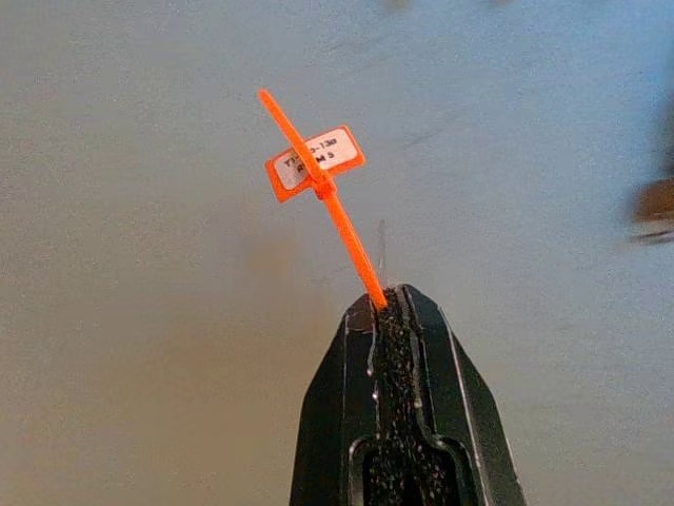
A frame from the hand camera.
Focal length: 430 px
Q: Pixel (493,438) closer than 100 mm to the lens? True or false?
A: true
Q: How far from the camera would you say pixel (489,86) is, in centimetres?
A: Roughly 17.0 cm from the viewpoint.
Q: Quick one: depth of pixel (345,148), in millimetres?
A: About 125 mm.
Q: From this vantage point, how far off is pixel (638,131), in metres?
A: That's 0.166 m.
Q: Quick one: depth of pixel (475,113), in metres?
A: Pixel (475,113) sits about 0.175 m away.
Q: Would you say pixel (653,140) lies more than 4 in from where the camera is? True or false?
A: true
